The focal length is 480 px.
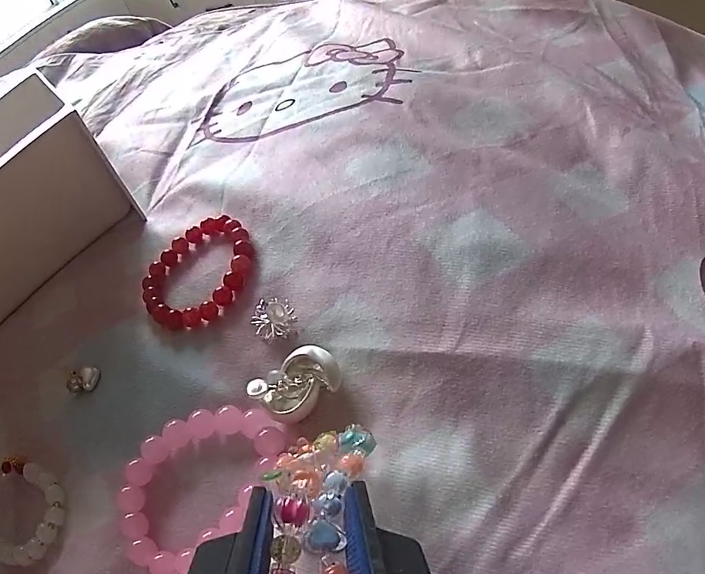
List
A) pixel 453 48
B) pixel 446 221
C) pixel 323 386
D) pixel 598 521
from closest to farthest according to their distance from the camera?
pixel 598 521
pixel 323 386
pixel 446 221
pixel 453 48

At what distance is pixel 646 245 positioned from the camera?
178 mm

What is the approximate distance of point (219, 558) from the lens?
0.257ft

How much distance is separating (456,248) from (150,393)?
0.497ft

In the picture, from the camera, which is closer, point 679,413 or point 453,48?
point 679,413

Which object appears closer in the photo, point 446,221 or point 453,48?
point 446,221

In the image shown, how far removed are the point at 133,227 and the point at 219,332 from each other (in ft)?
0.436

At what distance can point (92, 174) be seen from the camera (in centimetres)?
27.5

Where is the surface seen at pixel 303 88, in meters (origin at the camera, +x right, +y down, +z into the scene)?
(-0.031, -0.143, 0.318)

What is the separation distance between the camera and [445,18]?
35.1 cm

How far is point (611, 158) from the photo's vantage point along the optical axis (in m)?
0.213

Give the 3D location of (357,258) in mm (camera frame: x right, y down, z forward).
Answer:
(2, -13, 210)

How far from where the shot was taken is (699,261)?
167 mm

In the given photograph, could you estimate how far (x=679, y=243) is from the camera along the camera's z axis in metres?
0.175

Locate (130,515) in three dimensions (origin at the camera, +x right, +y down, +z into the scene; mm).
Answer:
(-91, 91, 161)

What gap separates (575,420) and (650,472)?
33 millimetres

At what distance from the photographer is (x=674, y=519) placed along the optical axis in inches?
4.42

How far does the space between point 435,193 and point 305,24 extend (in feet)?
0.997

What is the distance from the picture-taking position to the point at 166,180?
0.315 meters

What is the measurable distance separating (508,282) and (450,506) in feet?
0.291

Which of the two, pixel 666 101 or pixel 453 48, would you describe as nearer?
pixel 666 101

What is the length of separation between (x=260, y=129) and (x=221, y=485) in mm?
230

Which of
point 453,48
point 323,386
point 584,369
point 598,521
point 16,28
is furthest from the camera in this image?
point 16,28
